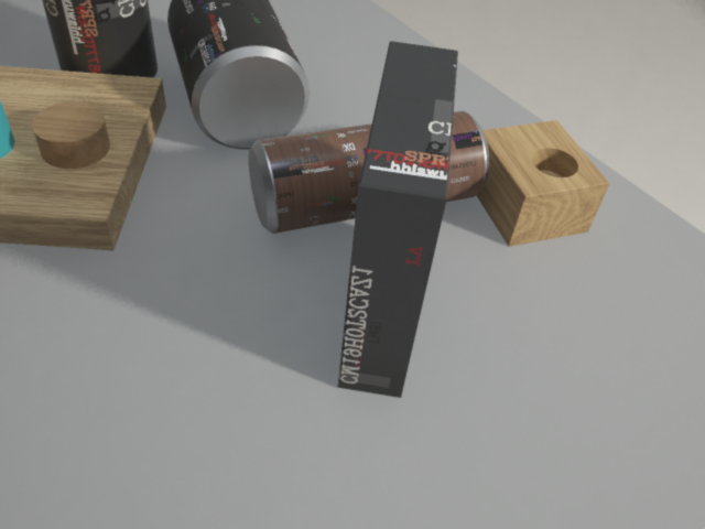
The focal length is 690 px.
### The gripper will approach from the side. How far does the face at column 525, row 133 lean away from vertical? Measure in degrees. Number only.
90

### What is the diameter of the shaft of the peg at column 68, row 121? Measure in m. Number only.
0.039

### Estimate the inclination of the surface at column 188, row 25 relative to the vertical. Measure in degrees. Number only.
41

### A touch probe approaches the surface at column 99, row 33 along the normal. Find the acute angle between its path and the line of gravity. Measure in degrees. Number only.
90

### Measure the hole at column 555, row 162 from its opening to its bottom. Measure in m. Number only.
0.017

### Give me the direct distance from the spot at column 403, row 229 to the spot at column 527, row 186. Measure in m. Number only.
0.159

